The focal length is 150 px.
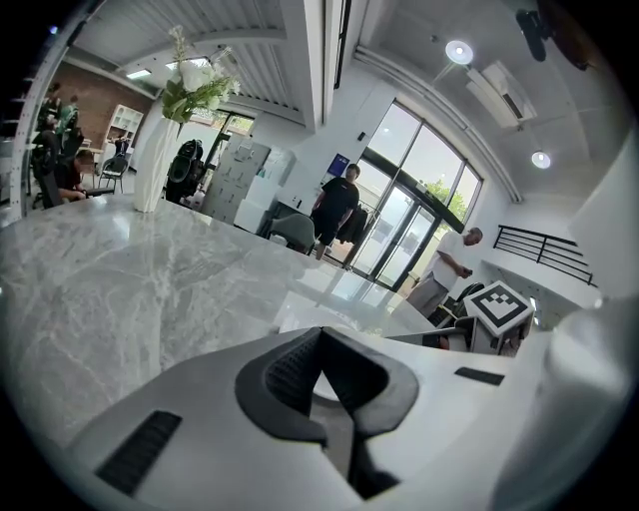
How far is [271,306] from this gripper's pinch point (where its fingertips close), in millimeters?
149

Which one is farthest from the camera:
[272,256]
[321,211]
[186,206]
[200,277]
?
[186,206]

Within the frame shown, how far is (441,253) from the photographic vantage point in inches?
55.21

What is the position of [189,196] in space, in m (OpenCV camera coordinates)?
(-2.674, -1.229, 2.446)

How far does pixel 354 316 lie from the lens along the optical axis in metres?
0.33

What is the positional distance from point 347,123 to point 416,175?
1.97 meters

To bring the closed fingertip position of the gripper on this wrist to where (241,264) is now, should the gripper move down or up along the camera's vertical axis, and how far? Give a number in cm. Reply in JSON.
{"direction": "up", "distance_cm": 3.4}

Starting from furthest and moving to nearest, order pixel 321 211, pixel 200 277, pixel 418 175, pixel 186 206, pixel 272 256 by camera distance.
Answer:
pixel 418 175
pixel 186 206
pixel 321 211
pixel 272 256
pixel 200 277

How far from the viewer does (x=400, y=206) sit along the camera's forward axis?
10.562ft

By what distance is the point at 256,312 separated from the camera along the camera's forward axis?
7.89 inches

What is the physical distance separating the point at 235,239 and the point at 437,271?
189.4 centimetres

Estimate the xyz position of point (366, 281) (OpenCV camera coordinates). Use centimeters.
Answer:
(21.1, 11.6, 63.8)

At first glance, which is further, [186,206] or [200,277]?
[186,206]

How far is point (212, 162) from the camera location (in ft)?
9.54

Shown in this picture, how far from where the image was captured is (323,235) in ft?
7.50

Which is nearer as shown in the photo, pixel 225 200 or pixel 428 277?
pixel 428 277

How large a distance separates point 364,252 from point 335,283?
10.711 feet

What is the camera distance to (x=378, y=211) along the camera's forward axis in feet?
10.60

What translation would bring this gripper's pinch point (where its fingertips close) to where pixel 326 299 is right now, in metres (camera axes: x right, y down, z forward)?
(0.012, 0.051, 0.233)

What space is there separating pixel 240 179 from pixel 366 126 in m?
2.77

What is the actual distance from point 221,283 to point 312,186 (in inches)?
117.87

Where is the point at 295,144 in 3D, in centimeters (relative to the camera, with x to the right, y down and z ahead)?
(-47.2, -223.6, 261.9)

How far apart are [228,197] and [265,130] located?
1624mm

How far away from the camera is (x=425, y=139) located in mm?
2712

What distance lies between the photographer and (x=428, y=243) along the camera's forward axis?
11.244 ft

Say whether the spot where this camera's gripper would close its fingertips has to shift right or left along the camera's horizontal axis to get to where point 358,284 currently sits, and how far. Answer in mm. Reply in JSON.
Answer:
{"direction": "right", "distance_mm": 143}

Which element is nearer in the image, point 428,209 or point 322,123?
point 322,123
